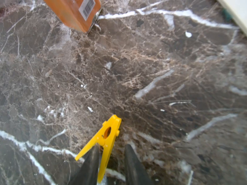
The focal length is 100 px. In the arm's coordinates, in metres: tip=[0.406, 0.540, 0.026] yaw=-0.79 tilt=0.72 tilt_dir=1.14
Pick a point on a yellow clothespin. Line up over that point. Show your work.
Yellow clothespin: pixel (106, 138)
Where the gripper would land: (111, 151)
Offset right in the image ≈ -0.004 m
Offset up in the image ≈ 0.011 m
Image right, in the arm's axes = (cos(yaw), sin(yaw)) = (cos(-0.79), sin(-0.79)) = (0.704, -0.710)
Image up, in the arm's axes = (-sin(yaw), cos(yaw)) = (0.710, 0.704)
Move = offset right × image right + offset up × image up = -0.004 × (0.704, -0.710) + 0.011 × (0.710, 0.704) = (0.005, 0.011) m
New position = tip + move = (0.406, 0.540) + (0.005, 0.011) = (0.411, 0.551) m
Length of the move = √(0.005² + 0.011²) = 0.012 m
Lined up to begin with (within 0.02 m)? 0.012 < 0.02, so yes
